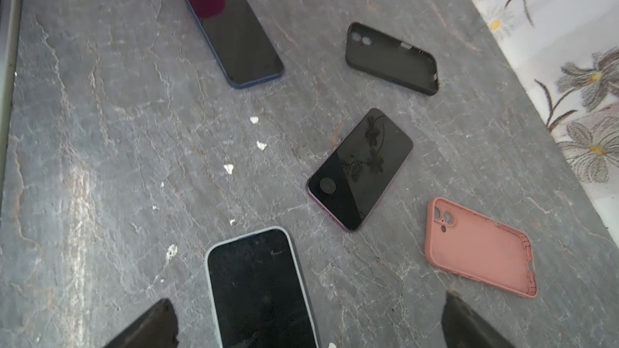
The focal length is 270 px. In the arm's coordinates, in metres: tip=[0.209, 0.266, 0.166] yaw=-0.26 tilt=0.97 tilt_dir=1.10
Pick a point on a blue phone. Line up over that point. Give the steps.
Blue phone: at (234, 32)
Going straight down, the gripper lands at: (250, 311)
Gap right in the picture ≈ -0.046 m
Gap up in the picture ≈ 0.283 m
Picture right, in the arm's axes = (cos(yaw), sin(yaw)) = (cos(-0.26), sin(-0.26)) = (0.966, -0.257)
Picture up, in the arm's axes = (-sin(yaw), cos(yaw)) = (0.257, 0.966)
Move = gap right × picture right + gap up × picture up = -0.046 × (0.966, -0.257) + 0.283 × (0.257, 0.966) = (0.028, 0.285) m
Target = tip + move = (0.209, 0.266) + (0.028, 0.285) = (0.237, 0.551) m
Length of the move = √(0.028² + 0.285²) = 0.286 m
Lined up before the move (within 0.02 m)? 0.286 ≥ 0.02, so no
